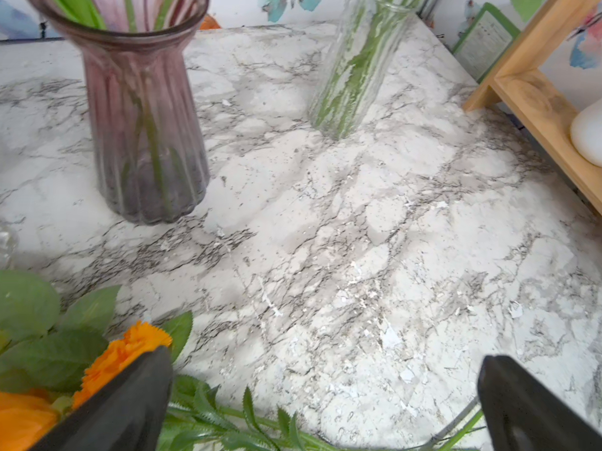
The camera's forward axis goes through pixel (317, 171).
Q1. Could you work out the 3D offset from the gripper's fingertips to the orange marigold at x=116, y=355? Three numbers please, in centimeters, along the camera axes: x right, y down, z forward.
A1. [-13.5, 5.6, 12.1]

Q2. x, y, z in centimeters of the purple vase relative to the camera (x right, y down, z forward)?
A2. [-13.0, -4.3, 24.0]

